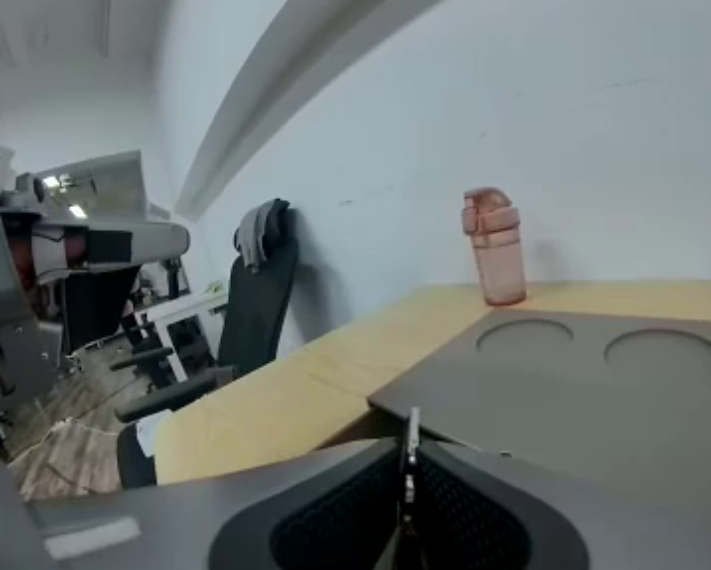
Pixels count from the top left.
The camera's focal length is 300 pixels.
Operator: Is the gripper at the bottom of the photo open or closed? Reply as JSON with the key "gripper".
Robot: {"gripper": "closed"}
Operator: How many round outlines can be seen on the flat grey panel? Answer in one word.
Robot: Two
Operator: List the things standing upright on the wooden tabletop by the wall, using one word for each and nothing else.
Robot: Bottle
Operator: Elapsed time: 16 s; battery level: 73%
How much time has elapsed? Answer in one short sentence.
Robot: The elapsed time is 16 s.
Operator: the pink bottle @ [493, 251] further than 22 cm from cam
Robot: yes
Operator: What depth would a depth sensor at the camera report for the point at [576, 251] in centimeters? No need to be exact.
Robot: About 43 cm.
